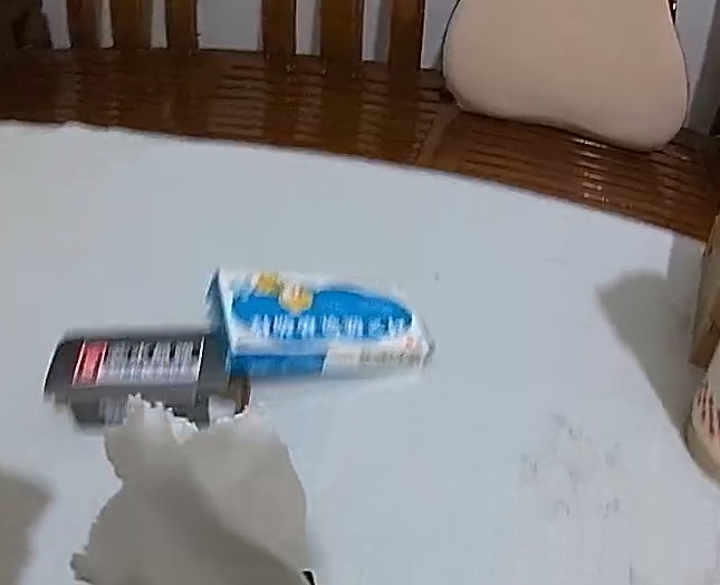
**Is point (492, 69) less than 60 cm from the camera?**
No.

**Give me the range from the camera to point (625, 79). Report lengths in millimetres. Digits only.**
1037

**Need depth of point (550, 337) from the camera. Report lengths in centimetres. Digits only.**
40.8

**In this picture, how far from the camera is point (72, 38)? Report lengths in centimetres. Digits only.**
143.0

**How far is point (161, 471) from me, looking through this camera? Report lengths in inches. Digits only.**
3.6

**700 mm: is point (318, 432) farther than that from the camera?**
No.

